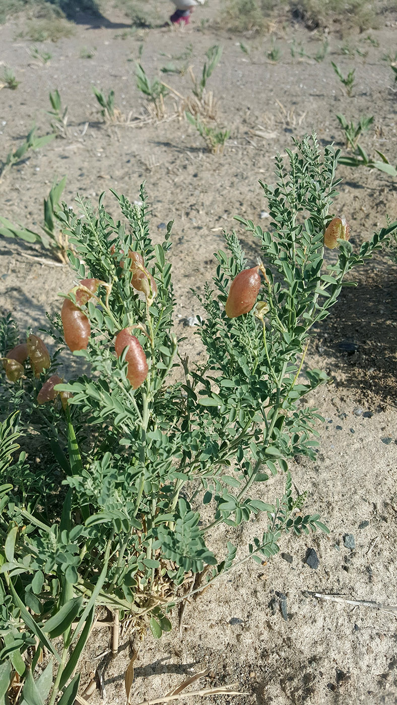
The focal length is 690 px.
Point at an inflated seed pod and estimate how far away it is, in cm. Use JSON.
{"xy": [77, 316], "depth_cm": 27.3}
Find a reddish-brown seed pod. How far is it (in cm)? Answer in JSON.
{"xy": [132, 357], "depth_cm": 27.0}
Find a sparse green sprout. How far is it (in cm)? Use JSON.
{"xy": [207, 70], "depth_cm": 90.3}
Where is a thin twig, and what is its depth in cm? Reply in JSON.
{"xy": [115, 634], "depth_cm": 36.3}
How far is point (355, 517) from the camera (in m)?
0.419
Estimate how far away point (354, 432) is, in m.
0.467
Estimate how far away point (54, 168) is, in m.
0.806
